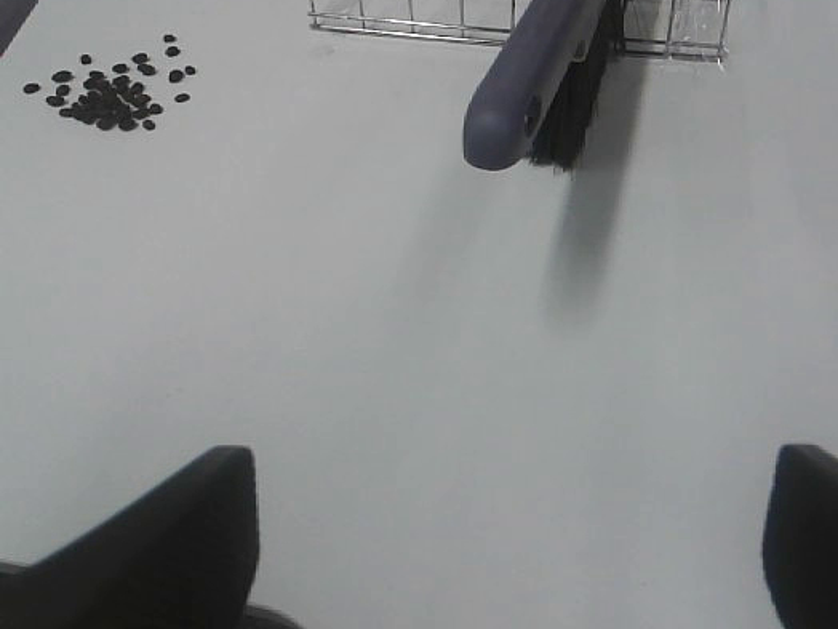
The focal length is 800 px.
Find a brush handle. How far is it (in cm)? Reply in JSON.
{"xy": [506, 112], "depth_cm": 32.7}
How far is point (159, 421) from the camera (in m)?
0.39
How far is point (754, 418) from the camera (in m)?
0.39
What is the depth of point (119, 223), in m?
0.47
